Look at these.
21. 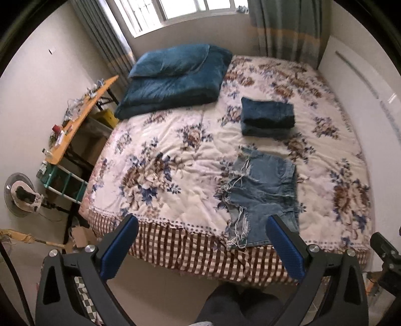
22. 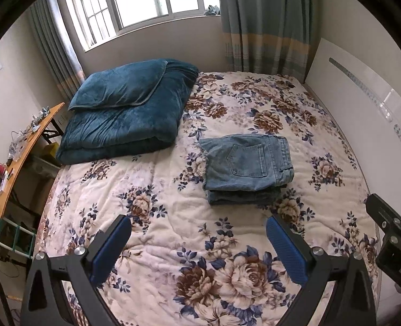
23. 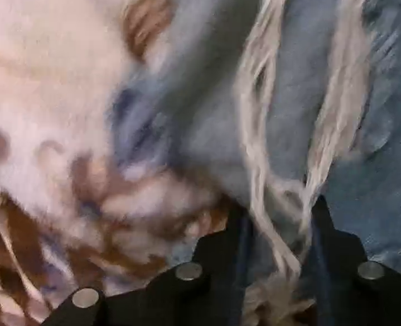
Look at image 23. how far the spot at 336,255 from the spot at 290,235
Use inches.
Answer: ~0.8 inches
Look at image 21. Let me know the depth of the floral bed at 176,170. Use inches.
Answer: 29.1 inches from the camera.
